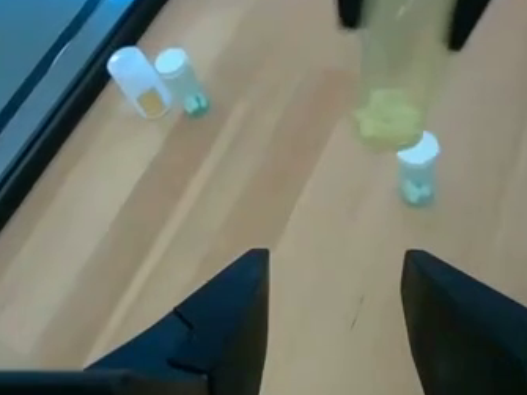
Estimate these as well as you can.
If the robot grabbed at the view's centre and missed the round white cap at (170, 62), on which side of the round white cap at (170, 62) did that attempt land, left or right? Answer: right
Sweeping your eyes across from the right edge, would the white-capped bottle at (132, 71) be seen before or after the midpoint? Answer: after
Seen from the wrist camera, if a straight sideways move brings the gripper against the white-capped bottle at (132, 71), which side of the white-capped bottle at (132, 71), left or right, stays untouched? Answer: left
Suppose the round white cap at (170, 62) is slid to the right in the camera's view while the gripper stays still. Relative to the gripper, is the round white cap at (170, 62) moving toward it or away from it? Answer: toward it
